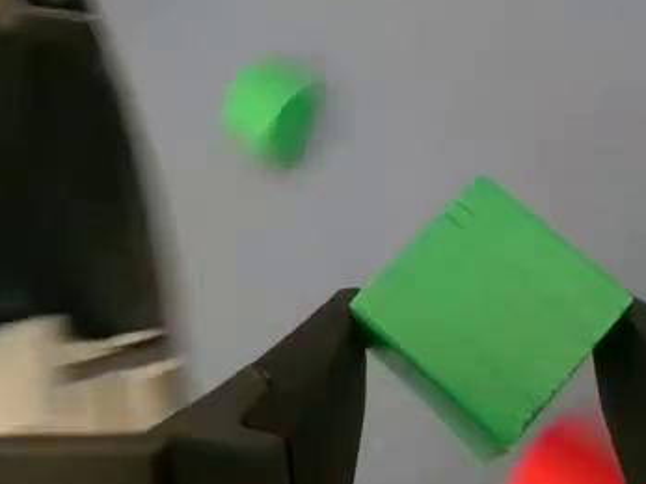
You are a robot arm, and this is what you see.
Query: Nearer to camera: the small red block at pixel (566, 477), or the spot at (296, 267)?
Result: The small red block at pixel (566, 477)
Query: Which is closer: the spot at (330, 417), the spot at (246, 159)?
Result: The spot at (330, 417)
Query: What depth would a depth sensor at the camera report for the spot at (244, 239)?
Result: Around 30.0 centimeters
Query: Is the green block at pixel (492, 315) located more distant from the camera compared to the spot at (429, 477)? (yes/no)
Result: No
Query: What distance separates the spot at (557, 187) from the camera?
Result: Around 18.6 centimeters
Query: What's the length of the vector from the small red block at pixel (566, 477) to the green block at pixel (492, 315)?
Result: Around 12.0 centimeters
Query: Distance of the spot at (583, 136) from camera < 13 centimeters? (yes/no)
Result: No
